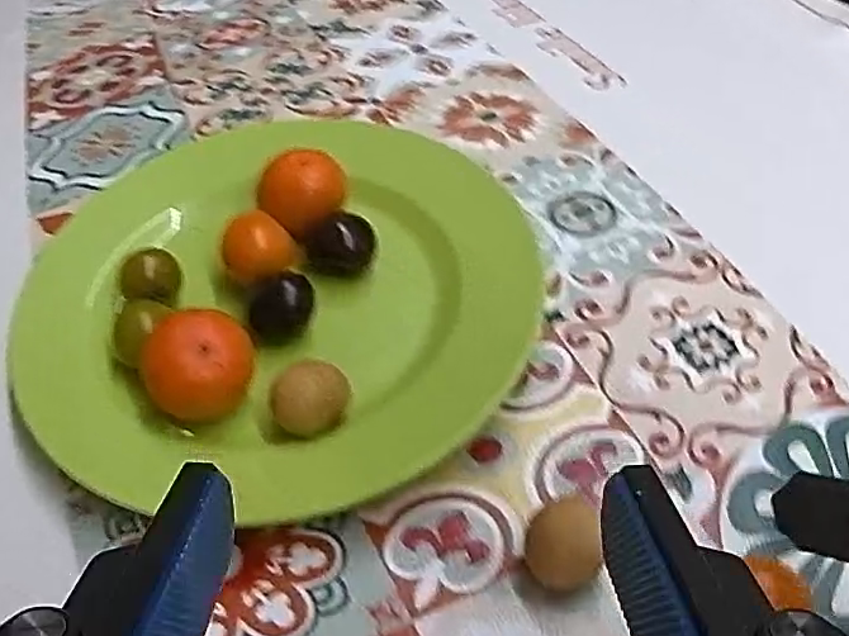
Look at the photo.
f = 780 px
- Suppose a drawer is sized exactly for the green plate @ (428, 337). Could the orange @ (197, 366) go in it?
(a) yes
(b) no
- (a)
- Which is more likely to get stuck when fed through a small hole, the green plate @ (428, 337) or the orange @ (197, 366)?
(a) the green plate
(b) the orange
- (a)
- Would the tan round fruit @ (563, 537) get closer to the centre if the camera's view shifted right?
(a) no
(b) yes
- (b)
